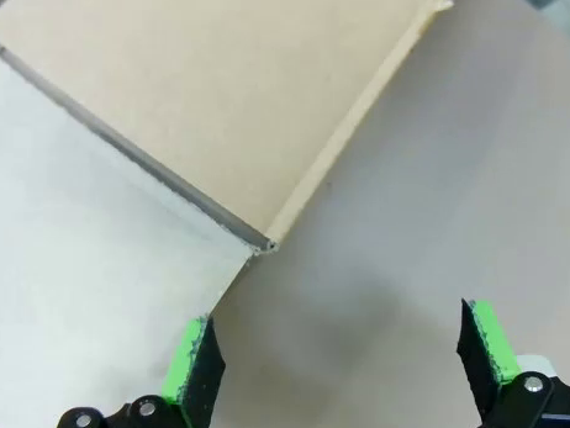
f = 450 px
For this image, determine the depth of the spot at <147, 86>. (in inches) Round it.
The camera is 5 in from the spot at <147, 86>.
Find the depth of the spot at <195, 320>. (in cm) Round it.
Roughly 14 cm from the viewpoint.
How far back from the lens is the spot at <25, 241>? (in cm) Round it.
Its depth is about 14 cm.
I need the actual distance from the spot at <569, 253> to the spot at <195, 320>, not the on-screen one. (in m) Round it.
They're about 0.24 m apart.
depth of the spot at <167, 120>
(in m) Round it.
About 0.13 m from the camera.
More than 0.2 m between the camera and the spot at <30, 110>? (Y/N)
N
